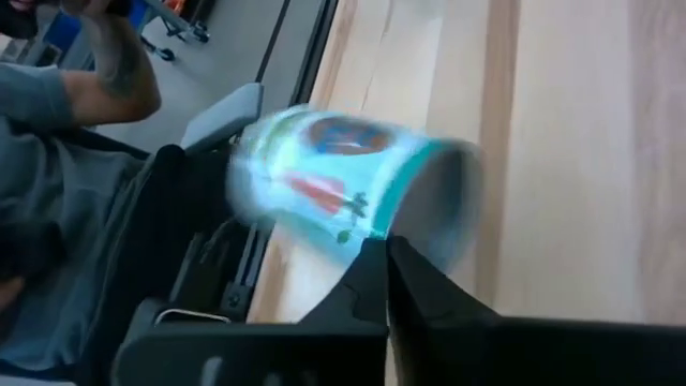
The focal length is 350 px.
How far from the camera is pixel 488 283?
0.137 meters

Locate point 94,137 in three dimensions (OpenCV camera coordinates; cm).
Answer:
(-49.5, -11.1, 67.1)

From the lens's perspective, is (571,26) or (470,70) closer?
(571,26)

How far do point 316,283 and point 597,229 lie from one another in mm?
130

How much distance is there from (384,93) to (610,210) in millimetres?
135

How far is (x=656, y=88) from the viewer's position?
0.417ft

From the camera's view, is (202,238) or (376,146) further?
(202,238)

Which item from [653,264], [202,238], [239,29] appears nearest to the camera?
[653,264]

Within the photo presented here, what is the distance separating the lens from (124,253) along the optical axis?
512 mm

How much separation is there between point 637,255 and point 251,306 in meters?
0.192

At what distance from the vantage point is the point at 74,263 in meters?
0.532

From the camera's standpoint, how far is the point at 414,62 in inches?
8.26

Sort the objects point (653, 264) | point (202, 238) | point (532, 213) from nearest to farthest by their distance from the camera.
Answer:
1. point (653, 264)
2. point (532, 213)
3. point (202, 238)

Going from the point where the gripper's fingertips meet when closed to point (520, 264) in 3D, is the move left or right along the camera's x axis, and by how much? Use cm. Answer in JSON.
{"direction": "right", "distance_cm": 5.5}

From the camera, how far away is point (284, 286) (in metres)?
0.204

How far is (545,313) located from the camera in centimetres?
12.1

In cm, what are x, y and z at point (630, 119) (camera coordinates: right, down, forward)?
(10.4, -2.8, 12.8)

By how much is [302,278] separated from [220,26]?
8.382ft

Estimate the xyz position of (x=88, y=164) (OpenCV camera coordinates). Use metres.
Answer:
(-0.459, -0.054, 0.608)

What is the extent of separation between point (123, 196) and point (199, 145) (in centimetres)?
18.0

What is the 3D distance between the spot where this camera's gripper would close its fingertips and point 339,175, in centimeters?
2.9

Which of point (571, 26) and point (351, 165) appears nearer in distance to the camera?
point (351, 165)

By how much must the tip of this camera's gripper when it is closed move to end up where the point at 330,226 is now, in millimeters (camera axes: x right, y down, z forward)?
(-17, -8, 5)

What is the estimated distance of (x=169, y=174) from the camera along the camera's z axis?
580 millimetres

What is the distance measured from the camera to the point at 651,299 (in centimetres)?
10.6

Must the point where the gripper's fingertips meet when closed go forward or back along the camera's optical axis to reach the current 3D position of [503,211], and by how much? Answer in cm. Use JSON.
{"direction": "forward", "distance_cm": 3.5}

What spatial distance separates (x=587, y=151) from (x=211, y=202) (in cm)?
51.3
